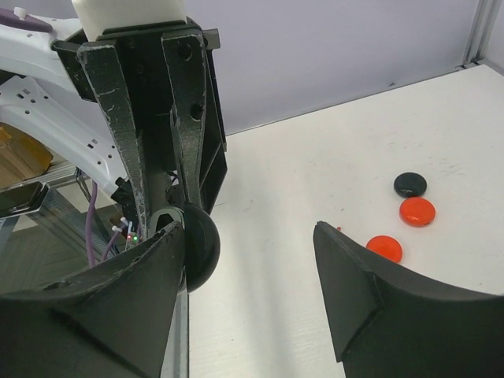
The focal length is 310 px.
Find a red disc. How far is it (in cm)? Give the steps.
Location: (387, 247)
Edges: (371, 239), (401, 253)
Span in pixels = sqrt((401 - 371)^2 + (253 - 239)^2) = 33 px
Physical span: about 4.4 cm
Depth = focal length * physical span / span in pixels = 310 * 4.4 / 33 = 41.3 cm
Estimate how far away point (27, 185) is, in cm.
75.6
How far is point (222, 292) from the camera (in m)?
0.467
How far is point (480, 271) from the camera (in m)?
0.400
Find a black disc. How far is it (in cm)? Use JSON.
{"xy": [410, 184], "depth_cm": 49.5}
